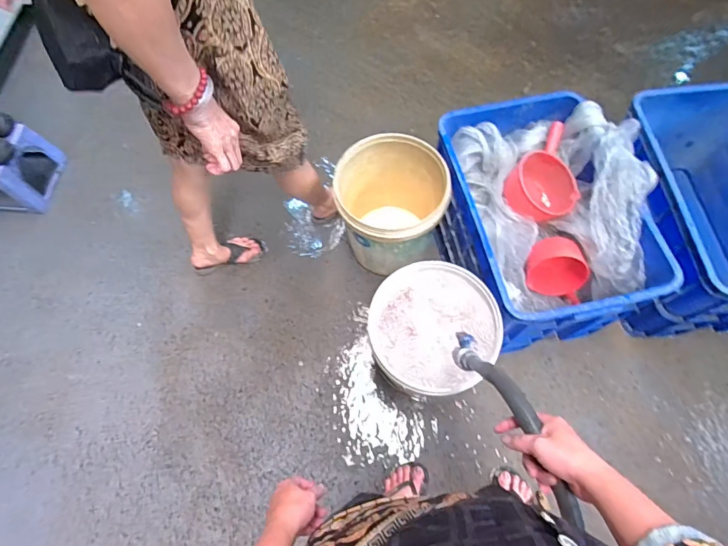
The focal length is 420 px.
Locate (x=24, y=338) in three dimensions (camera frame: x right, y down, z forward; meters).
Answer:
(-1.155, 0.222, 1.415)

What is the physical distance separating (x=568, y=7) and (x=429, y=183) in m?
1.420

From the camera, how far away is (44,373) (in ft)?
4.379

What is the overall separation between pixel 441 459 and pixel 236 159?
3.191 ft

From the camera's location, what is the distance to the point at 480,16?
1997 millimetres

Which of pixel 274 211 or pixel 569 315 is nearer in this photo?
pixel 569 315

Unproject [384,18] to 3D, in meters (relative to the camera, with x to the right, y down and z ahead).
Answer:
(0.096, -1.176, 1.920)

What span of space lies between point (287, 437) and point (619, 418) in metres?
0.958

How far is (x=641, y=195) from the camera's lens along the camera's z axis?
0.990m

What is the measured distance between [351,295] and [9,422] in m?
1.114

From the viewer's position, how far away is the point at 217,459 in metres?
1.195

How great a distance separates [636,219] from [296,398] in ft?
3.385

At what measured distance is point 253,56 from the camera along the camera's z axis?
68.2 cm

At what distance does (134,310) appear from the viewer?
1407 mm

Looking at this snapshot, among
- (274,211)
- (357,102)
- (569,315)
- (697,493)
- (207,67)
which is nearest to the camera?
(207,67)

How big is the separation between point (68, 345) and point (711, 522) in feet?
6.476

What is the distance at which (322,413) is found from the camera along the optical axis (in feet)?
4.055

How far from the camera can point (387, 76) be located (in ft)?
5.828

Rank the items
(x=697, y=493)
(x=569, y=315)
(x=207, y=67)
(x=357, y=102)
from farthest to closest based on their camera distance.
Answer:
(x=357, y=102), (x=697, y=493), (x=569, y=315), (x=207, y=67)

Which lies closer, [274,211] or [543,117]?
[543,117]

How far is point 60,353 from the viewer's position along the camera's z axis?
1.365 m

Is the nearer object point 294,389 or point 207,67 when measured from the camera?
point 207,67

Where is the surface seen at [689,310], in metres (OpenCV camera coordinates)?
(0.837, 0.097, 1.071)
